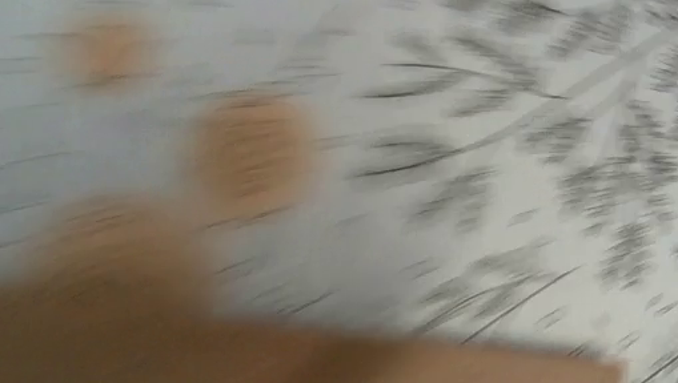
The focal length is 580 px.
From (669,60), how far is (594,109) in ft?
0.087

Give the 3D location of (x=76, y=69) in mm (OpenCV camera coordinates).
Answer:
(-57, -27, 134)

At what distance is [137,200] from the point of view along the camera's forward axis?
134 millimetres

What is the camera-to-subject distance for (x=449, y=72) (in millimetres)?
143

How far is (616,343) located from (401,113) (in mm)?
83

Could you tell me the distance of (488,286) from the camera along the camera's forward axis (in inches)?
5.59

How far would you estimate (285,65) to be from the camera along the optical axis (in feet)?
0.455

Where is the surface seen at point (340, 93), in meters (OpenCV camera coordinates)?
(0.001, -0.023, 0.140)

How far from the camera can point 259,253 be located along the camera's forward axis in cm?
13.6

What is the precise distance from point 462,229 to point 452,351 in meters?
0.031

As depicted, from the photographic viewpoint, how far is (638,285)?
0.146m

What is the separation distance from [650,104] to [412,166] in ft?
0.224

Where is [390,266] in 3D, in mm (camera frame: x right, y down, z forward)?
(13, 18, 140)

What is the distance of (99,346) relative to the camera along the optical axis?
0.131 metres

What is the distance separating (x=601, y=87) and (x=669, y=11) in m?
0.030

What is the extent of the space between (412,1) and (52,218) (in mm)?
97

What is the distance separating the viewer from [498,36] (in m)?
0.144

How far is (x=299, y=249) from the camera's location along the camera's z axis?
13.7 centimetres
